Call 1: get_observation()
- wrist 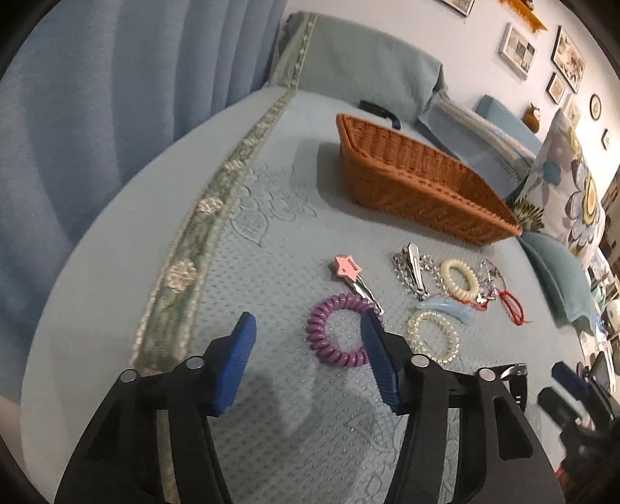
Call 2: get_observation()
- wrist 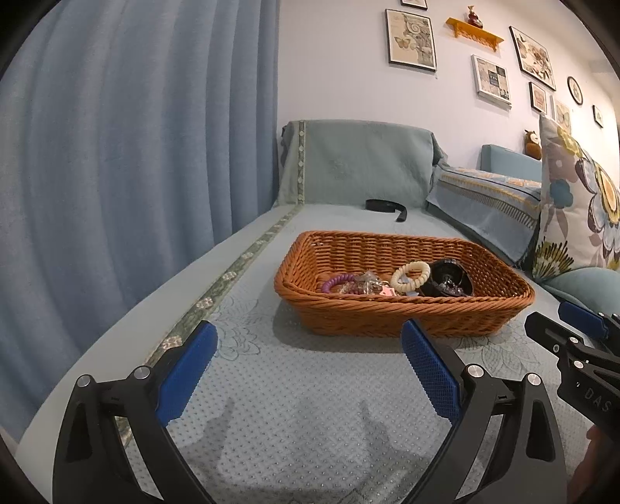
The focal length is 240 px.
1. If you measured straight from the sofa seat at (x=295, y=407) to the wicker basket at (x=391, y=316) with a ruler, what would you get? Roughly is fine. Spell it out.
eleven centimetres
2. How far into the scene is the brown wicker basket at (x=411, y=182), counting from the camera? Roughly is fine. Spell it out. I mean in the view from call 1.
twenty centimetres
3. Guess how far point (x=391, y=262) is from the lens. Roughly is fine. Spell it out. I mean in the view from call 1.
twenty-two centimetres
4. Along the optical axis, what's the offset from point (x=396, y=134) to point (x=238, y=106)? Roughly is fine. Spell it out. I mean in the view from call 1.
seventeen centimetres
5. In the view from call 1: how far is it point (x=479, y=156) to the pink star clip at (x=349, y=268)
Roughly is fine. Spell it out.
seventy-five centimetres
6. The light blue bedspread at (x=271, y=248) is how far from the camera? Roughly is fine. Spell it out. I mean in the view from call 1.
nineteen centimetres
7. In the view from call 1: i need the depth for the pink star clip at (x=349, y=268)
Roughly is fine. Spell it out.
eighteen centimetres
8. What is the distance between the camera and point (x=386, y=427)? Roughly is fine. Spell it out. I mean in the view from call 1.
twelve centimetres
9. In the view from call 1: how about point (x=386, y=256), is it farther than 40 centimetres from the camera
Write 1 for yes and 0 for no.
0
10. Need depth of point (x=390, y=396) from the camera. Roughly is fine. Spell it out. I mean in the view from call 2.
sixteen centimetres
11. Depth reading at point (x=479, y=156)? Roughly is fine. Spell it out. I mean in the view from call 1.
fifty-nine centimetres
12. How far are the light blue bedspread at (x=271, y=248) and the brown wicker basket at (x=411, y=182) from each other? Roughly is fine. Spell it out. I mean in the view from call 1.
fourteen centimetres
